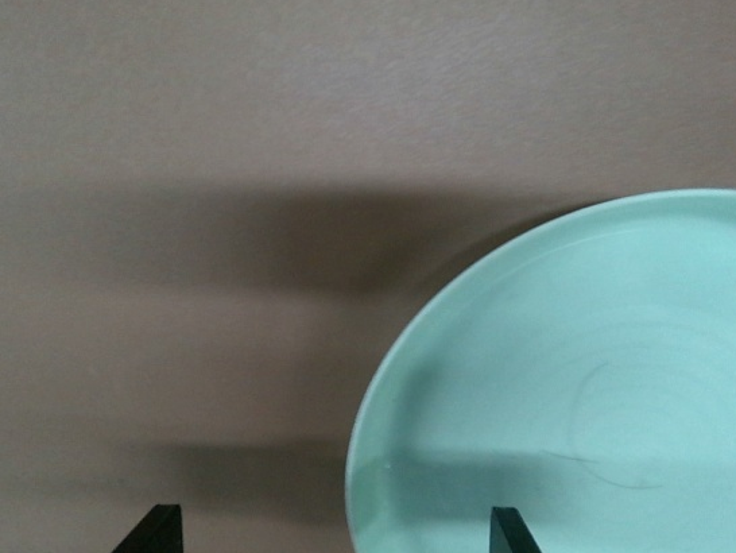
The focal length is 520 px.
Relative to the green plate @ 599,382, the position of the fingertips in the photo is lower.
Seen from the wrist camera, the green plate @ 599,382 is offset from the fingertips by 8.1 cm right.
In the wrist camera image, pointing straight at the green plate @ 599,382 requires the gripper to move up.
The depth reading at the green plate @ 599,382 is 16.2 cm.
